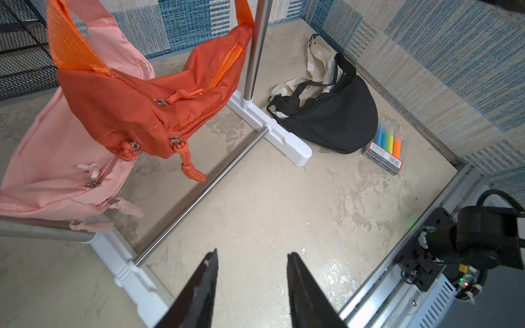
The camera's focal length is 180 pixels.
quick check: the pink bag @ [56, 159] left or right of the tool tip left
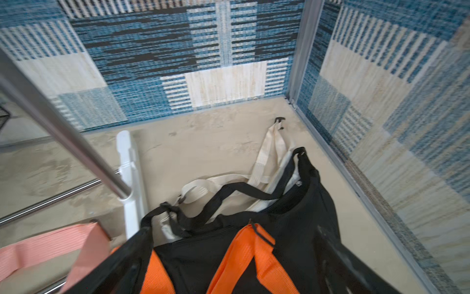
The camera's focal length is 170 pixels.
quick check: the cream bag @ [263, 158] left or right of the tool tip right
